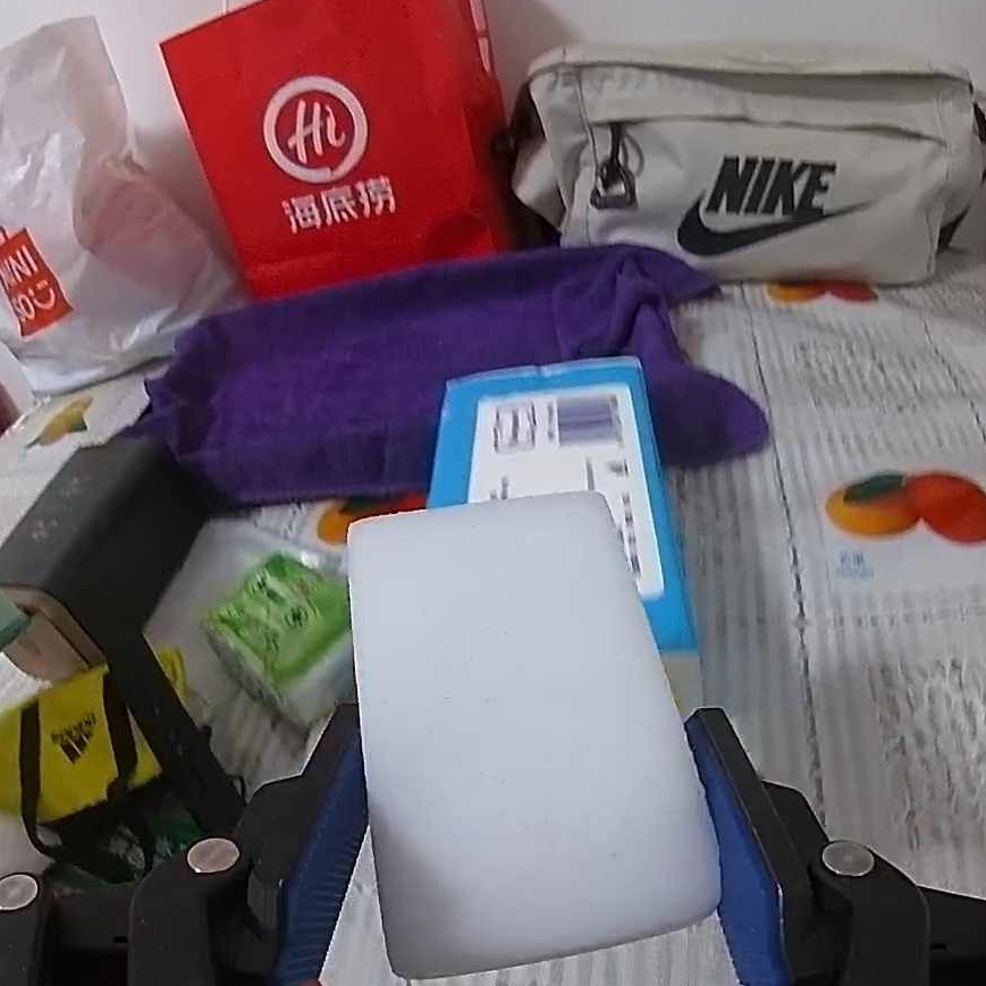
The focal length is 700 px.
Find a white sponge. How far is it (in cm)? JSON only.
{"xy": [531, 783], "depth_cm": 10.0}
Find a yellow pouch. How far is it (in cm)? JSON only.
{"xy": [77, 767], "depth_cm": 20.7}
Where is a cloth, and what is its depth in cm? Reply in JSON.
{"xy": [304, 394], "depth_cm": 44.0}
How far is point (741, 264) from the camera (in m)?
0.451
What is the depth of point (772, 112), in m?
0.391
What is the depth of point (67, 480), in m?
0.315
